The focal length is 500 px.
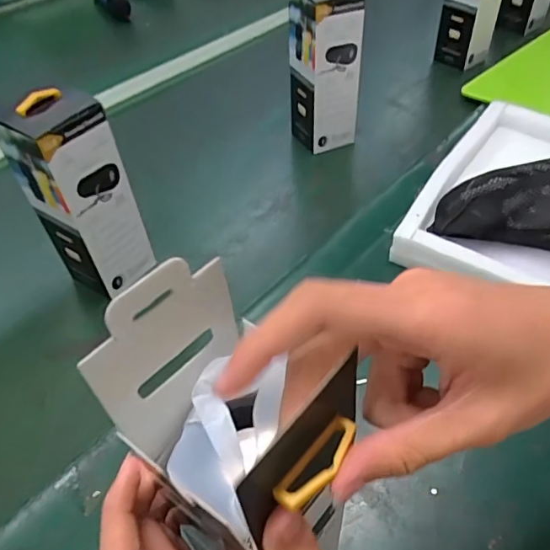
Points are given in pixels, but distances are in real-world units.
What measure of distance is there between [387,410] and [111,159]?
418 mm

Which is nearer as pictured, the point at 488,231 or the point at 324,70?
the point at 488,231

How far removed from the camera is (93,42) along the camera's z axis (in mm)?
1298

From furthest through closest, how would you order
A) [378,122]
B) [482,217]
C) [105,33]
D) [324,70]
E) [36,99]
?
1. [105,33]
2. [378,122]
3. [324,70]
4. [482,217]
5. [36,99]

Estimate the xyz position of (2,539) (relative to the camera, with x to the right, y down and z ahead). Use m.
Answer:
(-0.217, 0.213, 0.392)

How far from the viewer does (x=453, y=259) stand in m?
0.553

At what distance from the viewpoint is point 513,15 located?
1115mm

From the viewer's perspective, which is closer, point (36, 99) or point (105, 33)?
point (36, 99)

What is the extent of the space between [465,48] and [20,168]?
841 mm

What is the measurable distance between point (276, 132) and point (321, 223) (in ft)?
1.196

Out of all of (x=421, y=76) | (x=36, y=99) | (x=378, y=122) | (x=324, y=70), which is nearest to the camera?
(x=36, y=99)

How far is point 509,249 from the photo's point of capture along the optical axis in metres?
0.572

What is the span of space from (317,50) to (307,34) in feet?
0.078

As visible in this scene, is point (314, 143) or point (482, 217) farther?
point (314, 143)

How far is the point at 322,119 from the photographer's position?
0.757 metres

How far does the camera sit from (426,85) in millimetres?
950

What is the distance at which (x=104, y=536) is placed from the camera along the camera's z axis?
0.703ft

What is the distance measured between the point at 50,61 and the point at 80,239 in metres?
0.985

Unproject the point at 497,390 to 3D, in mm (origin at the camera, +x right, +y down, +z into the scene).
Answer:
(85, 44, 180)

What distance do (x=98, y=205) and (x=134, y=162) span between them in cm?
53.3

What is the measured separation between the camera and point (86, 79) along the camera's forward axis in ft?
4.482

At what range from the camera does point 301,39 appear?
0.718 metres

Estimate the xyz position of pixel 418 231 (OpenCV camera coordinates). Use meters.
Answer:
(0.168, -0.049, 0.578)
